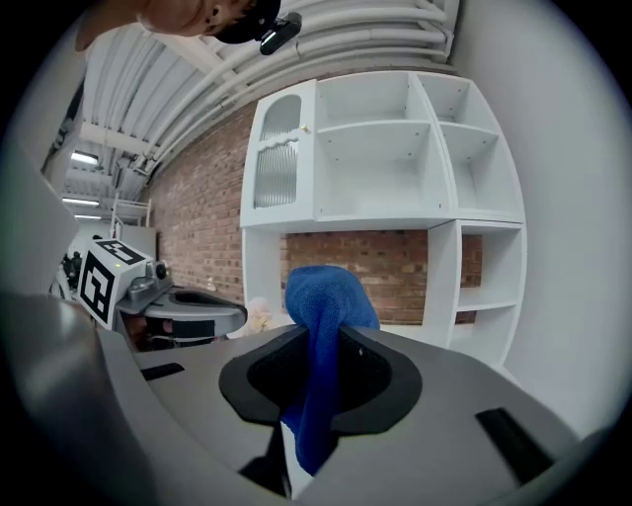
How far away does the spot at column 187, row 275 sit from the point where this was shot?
~115.4 centimeters
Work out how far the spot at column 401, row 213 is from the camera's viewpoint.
~37.0 centimeters
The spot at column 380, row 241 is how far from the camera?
~67.9 centimeters
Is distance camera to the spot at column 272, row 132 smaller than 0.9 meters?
yes
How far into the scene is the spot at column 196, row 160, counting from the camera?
~113.4 centimeters
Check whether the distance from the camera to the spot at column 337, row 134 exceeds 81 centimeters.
no
